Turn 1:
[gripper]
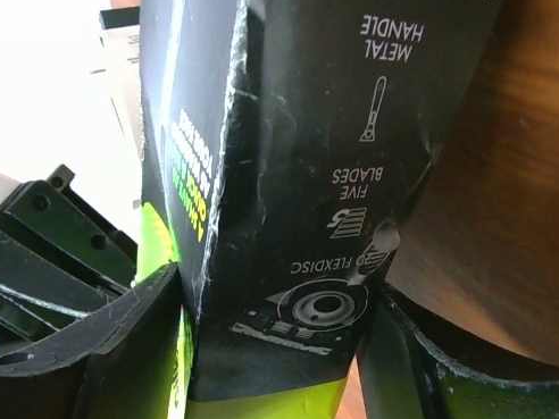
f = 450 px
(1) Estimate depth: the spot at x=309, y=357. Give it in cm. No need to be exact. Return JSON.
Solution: {"estimate_cm": 12}
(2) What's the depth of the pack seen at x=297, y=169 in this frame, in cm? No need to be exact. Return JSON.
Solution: {"estimate_cm": 9}
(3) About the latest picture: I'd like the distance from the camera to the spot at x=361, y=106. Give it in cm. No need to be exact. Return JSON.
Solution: {"estimate_cm": 8}
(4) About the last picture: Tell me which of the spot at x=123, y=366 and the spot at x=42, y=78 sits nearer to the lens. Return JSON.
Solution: {"estimate": "spot at x=123, y=366"}
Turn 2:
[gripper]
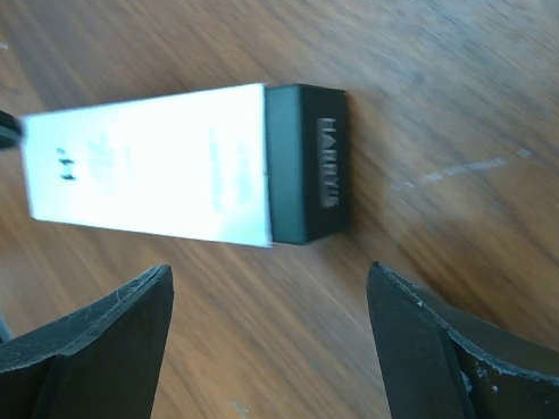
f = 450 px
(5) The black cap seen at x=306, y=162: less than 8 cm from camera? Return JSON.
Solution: {"estimate": false}
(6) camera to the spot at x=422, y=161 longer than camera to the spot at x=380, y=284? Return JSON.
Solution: {"estimate": true}
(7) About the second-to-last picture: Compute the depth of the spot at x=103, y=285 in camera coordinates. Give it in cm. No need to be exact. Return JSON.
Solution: {"estimate_cm": 21}
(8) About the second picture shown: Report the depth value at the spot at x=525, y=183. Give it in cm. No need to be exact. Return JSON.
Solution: {"estimate_cm": 14}
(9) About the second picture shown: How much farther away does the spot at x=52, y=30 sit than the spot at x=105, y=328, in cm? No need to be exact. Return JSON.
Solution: {"estimate_cm": 18}
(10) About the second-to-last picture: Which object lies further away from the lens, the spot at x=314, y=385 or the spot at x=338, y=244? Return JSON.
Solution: {"estimate": "spot at x=314, y=385"}
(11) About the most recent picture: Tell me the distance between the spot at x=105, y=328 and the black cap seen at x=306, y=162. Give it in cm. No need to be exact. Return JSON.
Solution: {"estimate_cm": 8}
